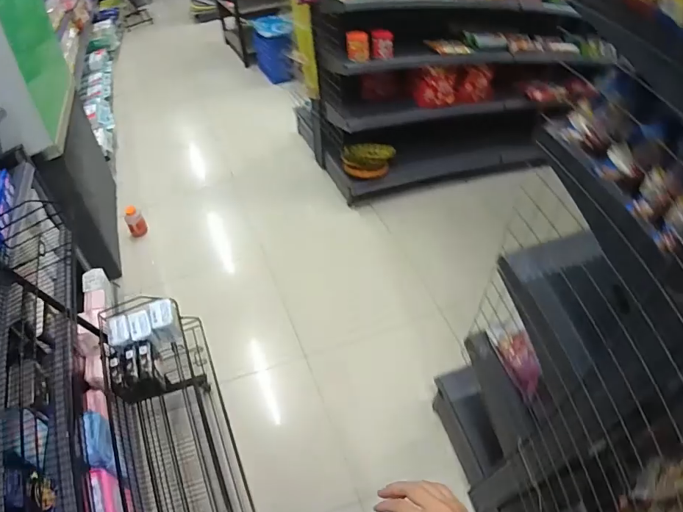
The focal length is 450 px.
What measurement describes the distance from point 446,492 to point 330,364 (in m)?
1.306

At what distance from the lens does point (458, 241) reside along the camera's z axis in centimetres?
220.9

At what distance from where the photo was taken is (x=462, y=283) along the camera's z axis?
2106 mm

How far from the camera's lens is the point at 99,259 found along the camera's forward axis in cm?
182.8

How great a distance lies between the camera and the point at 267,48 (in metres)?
3.151

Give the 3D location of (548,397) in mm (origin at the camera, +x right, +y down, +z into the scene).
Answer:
(457, 281, 867)

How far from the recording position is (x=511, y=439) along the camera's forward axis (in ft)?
3.396

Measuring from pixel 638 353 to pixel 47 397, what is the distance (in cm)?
133.4

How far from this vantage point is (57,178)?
150.3 centimetres

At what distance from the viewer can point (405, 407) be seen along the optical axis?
1516mm

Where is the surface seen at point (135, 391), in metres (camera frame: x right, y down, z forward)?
(-0.547, 0.358, 1.079)

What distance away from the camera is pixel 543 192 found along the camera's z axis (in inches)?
30.63

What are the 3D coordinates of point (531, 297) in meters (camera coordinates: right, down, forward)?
(0.402, 0.074, 0.889)

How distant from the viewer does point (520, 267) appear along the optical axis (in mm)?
915
